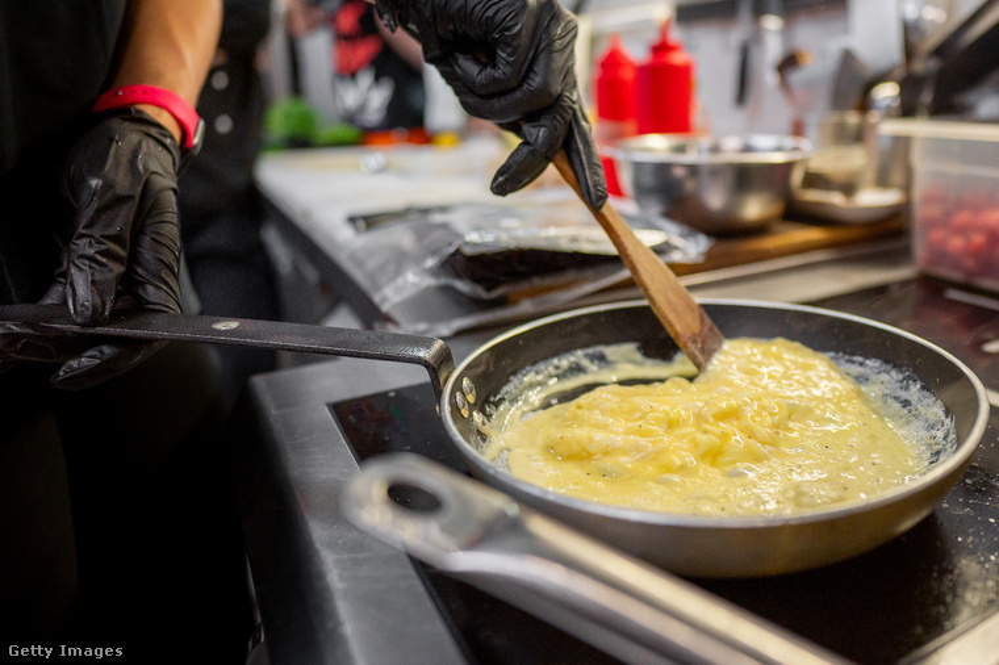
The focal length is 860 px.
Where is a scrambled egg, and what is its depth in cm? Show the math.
Position in the image: (715, 438)
Edges: (487, 450), (916, 446)
Size in the image = sqrt((916 - 487)^2 + (450 - 446)^2) = 429 px
True size: about 22.5 cm
Depth = focal length * true size / size in the image = 860 * 22.5 / 429 = 45.1 cm
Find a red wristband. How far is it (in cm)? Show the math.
Position in the image: (159, 101)
Edges: (108, 91), (204, 125)
Size in the image = sqrt((204 - 108)^2 + (125 - 91)^2) = 102 px
True size: about 6.9 cm
Depth = focal length * true size / size in the image = 860 * 6.9 / 102 = 58.2 cm
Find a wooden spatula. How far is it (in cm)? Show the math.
Position in the image: (655, 283)
Edges: (557, 154), (713, 354)
Size in the image = sqrt((713 - 557)^2 + (354 - 154)^2) = 254 px
True size: about 15.6 cm
Depth = focal length * true size / size in the image = 860 * 15.6 / 254 = 52.8 cm
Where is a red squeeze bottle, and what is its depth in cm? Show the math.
Position in the image: (614, 104)
Edges: (610, 193), (618, 36)
Size in the image = sqrt((618 - 610)^2 + (193 - 36)^2) = 157 px
True size: about 16.9 cm
Depth = focal length * true size / size in the image = 860 * 16.9 / 157 = 92.6 cm
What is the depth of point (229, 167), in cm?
112.5
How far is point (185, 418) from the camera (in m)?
0.690
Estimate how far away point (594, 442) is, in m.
0.449
